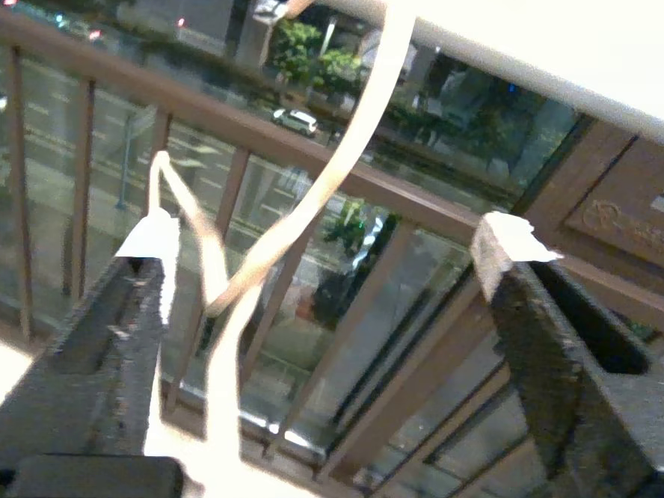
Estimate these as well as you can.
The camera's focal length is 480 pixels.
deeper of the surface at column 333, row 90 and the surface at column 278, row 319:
surface at column 278, row 319
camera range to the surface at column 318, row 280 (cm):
80.7
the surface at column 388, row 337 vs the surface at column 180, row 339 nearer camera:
surface at column 388, row 337
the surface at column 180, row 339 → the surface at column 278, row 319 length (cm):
26.8
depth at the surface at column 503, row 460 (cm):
94.0
